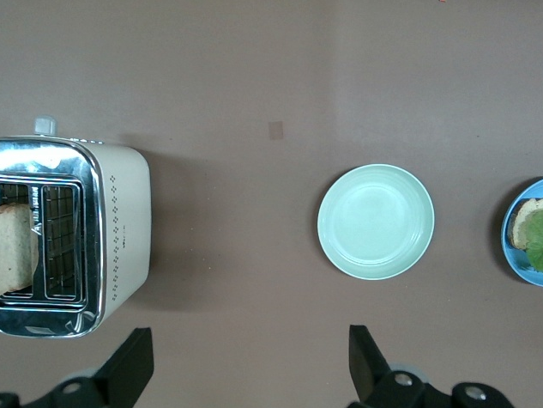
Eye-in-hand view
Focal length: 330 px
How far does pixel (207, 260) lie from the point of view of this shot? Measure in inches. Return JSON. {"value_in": 23.2}
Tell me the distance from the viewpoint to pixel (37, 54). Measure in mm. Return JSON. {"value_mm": 544}
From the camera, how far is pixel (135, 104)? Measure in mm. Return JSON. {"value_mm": 555}
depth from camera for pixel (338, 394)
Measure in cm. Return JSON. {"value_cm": 62.1}
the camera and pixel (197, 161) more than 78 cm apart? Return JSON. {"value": false}
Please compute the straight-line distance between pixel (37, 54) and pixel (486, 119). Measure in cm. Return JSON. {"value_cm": 75.8}
